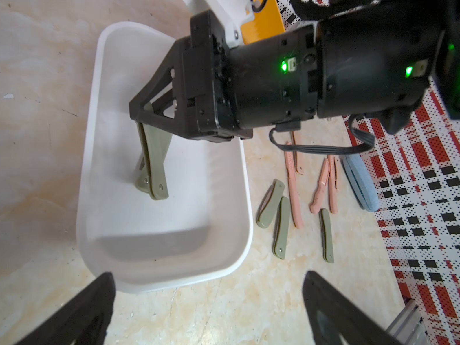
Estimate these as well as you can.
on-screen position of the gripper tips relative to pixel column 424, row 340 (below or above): Above
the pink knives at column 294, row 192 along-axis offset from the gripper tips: 25 centimeters
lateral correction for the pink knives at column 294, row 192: Right
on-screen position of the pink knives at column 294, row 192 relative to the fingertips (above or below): Above
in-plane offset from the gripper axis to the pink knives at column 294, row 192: 17 centimeters to the right, then 11 centimeters down
